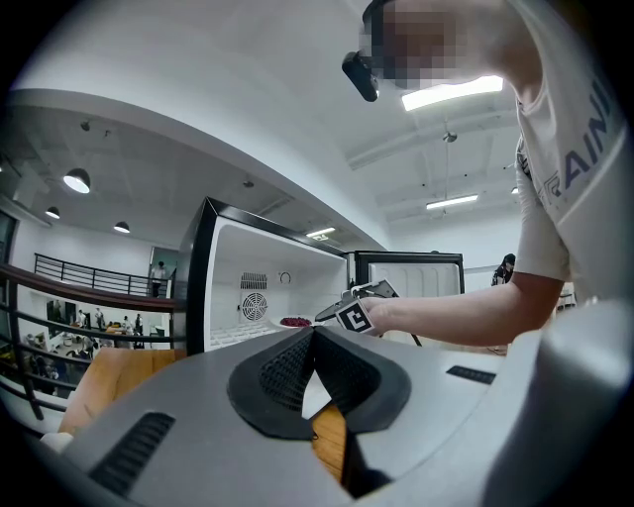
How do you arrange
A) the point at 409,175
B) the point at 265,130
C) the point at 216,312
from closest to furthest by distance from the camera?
the point at 216,312 → the point at 265,130 → the point at 409,175

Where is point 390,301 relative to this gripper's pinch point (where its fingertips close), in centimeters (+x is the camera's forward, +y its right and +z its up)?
(12.4, 12.5, -3.1)

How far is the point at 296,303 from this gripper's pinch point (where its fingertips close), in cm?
44.9

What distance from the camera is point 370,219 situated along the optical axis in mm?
3292

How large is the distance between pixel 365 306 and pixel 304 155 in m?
1.983

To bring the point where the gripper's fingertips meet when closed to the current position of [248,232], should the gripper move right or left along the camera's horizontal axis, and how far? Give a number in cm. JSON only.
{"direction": "left", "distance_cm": 10.7}

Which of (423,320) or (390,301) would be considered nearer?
(423,320)

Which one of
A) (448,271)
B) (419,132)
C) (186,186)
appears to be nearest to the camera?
(448,271)

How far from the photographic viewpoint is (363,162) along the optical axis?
260.7cm

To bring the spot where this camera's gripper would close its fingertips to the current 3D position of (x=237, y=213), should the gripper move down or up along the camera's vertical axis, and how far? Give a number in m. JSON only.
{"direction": "up", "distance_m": 0.110}

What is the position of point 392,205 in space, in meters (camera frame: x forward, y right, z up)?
(3.799, 2.212, 1.314)

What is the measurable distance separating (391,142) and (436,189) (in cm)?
201.0

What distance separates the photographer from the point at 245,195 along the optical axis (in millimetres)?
3052

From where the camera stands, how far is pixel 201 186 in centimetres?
251.5

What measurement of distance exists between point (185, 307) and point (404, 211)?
16.470 feet

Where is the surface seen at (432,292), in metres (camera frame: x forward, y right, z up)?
(0.402, 0.384, -0.130)

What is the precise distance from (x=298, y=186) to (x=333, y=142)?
162.3 centimetres

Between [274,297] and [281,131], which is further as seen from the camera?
[281,131]

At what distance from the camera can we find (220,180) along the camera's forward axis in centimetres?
247.3

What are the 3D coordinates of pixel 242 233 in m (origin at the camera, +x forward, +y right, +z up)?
(0.216, -0.109, 0.030)

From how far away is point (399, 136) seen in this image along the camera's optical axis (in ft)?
6.772

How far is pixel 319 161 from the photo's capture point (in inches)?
77.31

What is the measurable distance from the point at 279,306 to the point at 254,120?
1.714m

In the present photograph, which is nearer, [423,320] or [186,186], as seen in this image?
[423,320]

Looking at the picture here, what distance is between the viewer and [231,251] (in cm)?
30.2

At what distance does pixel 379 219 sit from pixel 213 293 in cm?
419.9

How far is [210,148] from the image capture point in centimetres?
94.1
